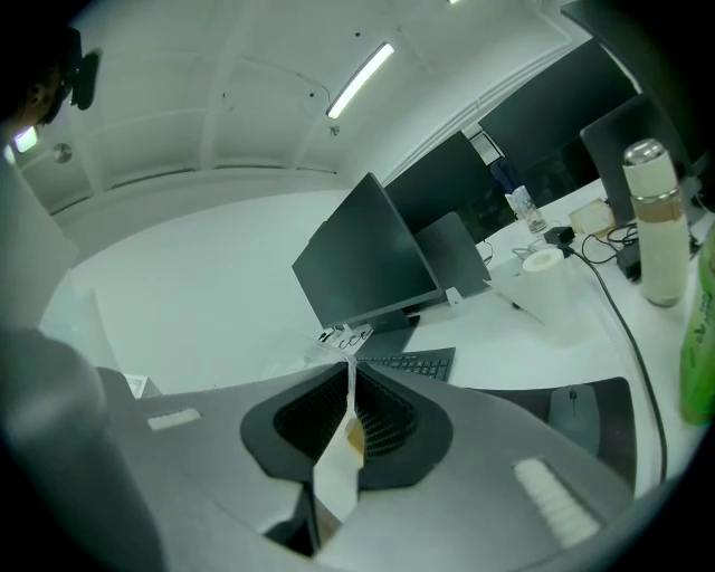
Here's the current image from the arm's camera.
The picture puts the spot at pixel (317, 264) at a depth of 2ft.
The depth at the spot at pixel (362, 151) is 9ft.
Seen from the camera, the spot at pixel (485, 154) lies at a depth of 6ft.
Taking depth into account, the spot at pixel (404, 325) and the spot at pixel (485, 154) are 10ft apart.
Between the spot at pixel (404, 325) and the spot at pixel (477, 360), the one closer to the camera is the spot at pixel (477, 360).
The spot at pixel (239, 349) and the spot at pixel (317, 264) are 4ft apart.
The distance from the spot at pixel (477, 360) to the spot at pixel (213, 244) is 7ft.
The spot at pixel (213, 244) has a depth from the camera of 5ft.
